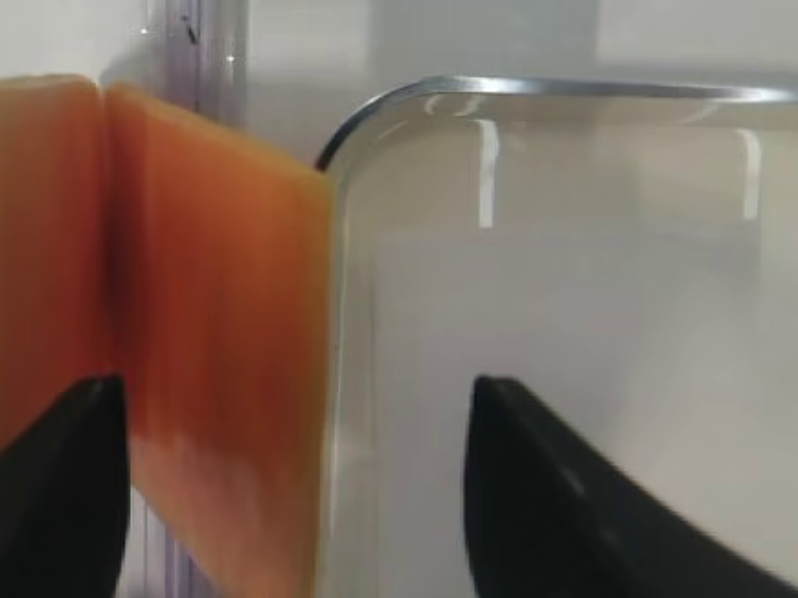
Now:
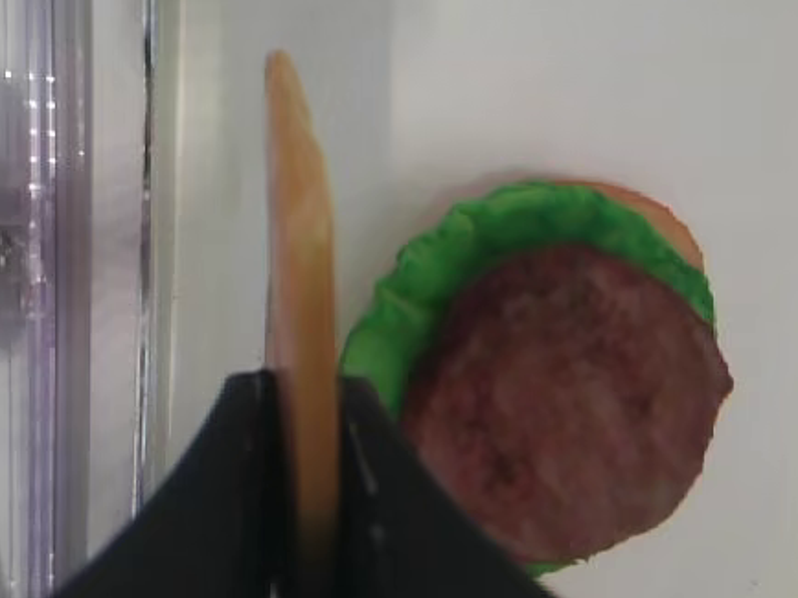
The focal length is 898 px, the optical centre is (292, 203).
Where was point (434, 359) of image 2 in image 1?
out of view
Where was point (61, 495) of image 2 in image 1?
out of view
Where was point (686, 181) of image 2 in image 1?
out of view
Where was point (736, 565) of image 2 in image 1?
out of view
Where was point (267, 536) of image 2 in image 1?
on the gripper
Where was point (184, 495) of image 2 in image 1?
on the gripper
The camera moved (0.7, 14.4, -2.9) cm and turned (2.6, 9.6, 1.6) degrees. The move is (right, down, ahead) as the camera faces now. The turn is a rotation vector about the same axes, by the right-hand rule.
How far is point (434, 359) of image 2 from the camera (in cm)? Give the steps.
Match in image 1: out of view, so can't triangulate
Depth by eye: about 23.0 cm
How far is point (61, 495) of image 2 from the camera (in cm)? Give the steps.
Match in image 1: out of view, so can't triangulate
Depth by eye: about 26.1 cm
